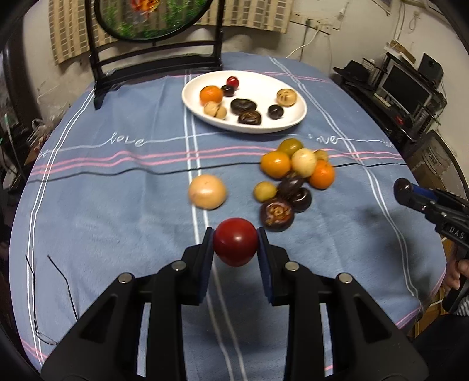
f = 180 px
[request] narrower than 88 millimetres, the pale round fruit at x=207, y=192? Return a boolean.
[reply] true
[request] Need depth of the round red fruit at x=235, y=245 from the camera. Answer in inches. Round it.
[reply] Depth: 4 inches.
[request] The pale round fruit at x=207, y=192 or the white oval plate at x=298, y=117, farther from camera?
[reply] The white oval plate is further.
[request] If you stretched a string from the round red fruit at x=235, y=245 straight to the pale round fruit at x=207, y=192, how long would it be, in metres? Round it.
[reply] The distance is about 0.11 metres.
